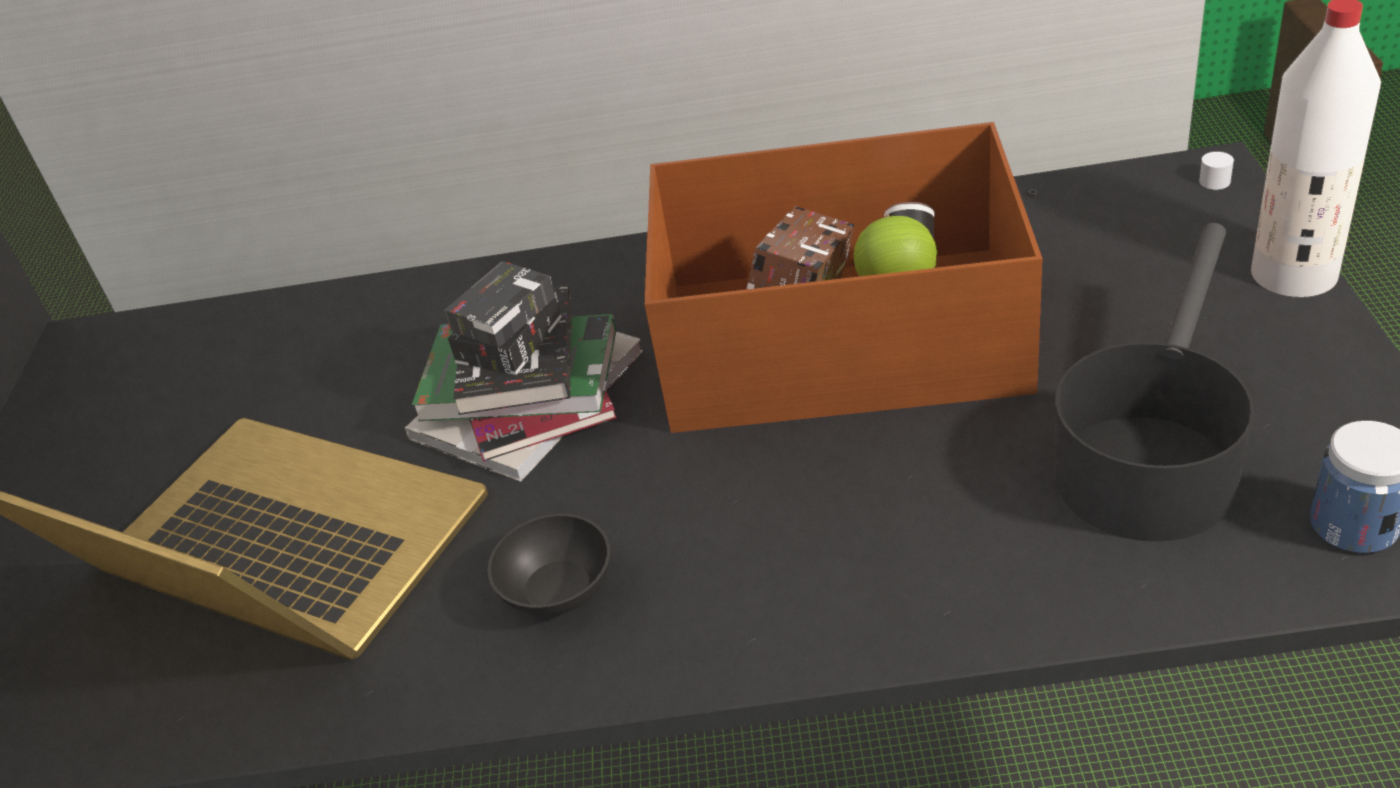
Judging by depth only, is the bottle at [1316, 158] nearer to the viewer than the jar at [1359, 488]?
Nope
What is the Euclidean distance between the box at [500, 304] and the jar at [1359, 488]? (in m)
Estimated: 0.82 metres.
Identify whichever of the cylinder at [1216, 170] and the box at [500, 304] lies farther from the camera.
the cylinder
how far between the cylinder at [1216, 170] and the spot at pixel [313, 627]
(in m)
Straight line: 1.14 metres.
How far do you reckon the spot at pixel [699, 205] is from the spot at pixel [616, 385]? (in m)
Just about 0.23 metres.
